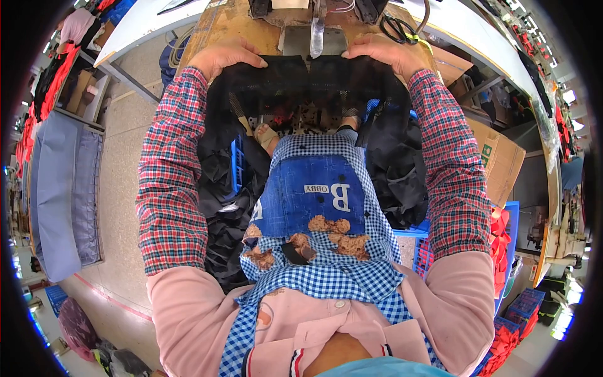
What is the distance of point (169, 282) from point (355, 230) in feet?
1.247

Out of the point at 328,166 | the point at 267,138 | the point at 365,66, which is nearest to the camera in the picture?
the point at 365,66

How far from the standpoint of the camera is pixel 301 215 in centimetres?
44.0

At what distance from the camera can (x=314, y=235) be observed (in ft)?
1.472

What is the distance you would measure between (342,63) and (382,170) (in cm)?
55.0

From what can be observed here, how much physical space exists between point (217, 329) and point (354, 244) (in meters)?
0.323

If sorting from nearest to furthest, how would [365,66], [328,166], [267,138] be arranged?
[365,66], [328,166], [267,138]

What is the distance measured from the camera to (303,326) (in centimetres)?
15.4

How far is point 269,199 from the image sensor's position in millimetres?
447

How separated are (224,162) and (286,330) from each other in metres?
0.719

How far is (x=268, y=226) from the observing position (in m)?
0.442

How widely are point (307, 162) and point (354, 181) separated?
11.4 centimetres

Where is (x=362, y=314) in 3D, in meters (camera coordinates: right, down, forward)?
(0.067, 0.137, 0.175)

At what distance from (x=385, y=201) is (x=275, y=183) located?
52.7 centimetres

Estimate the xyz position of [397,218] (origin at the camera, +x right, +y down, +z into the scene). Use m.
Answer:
(0.416, 0.118, 0.762)

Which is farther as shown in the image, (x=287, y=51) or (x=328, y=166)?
(x=328, y=166)

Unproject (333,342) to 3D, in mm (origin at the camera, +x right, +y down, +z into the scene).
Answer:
(32, 155, 152)

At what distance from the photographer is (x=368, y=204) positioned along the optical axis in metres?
0.429

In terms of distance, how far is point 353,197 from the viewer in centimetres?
42.3

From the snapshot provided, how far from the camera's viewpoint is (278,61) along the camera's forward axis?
11.56 inches

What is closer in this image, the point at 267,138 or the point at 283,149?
the point at 283,149

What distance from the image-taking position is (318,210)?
1.471 ft
